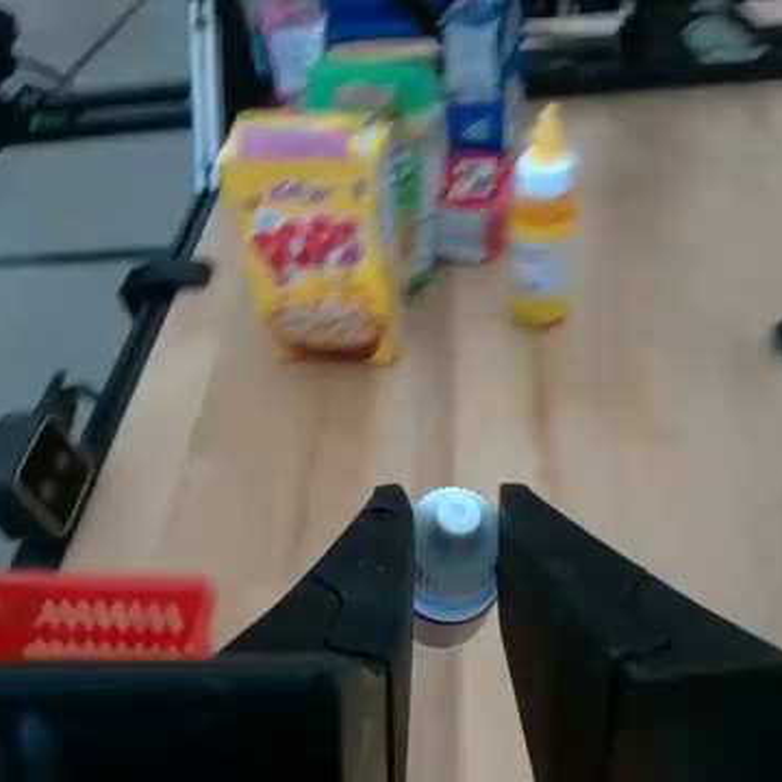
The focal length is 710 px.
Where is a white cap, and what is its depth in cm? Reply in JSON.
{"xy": [455, 513], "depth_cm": 9.6}
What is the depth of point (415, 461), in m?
0.342
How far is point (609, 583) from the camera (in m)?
0.072
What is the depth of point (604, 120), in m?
0.563
